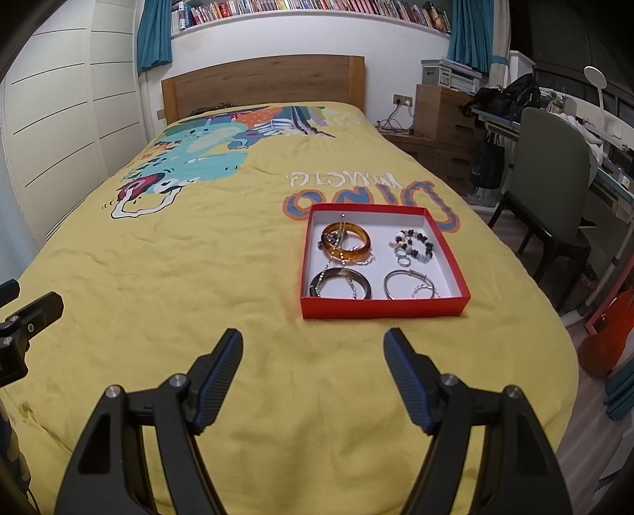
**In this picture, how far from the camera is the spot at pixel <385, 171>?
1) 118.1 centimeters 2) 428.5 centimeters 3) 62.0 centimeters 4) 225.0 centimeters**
3) 62.0 centimeters

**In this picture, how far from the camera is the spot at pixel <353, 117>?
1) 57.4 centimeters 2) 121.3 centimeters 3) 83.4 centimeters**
2) 121.3 centimeters

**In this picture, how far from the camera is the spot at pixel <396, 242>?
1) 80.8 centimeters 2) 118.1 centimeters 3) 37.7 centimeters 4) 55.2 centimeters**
3) 37.7 centimeters

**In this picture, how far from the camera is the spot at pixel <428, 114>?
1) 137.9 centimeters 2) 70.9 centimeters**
1) 137.9 centimeters

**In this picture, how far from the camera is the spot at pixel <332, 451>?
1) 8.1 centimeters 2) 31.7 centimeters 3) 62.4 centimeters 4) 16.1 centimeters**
4) 16.1 centimeters

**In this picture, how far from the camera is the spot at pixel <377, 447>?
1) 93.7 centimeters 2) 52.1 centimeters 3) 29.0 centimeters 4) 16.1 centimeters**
4) 16.1 centimeters

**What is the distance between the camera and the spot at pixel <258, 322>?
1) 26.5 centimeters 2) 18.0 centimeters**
1) 26.5 centimeters

